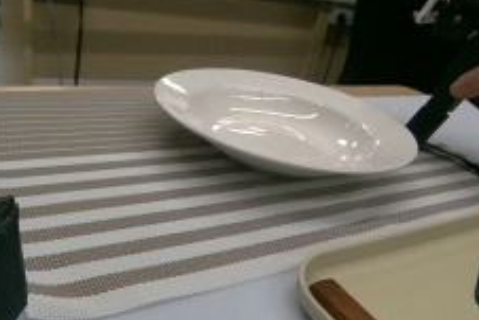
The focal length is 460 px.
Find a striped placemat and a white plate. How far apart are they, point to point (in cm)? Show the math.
Striped placemat: pixel (155, 221), depth ≈ 26.6 cm
White plate: pixel (299, 130), depth ≈ 42.2 cm
Offset across the image ≈ 14.1 cm
Depth offset = 42.2 − 26.6 = 15.6 cm
Straight-line distance = √(offset across the image² + depth offset²) = √(14.1² + 15.6²) = 21.0 cm
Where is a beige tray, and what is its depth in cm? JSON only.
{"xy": [407, 272], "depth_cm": 26.0}
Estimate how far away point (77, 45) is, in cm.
150.2
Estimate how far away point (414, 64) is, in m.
1.502
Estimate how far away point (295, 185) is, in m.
0.338
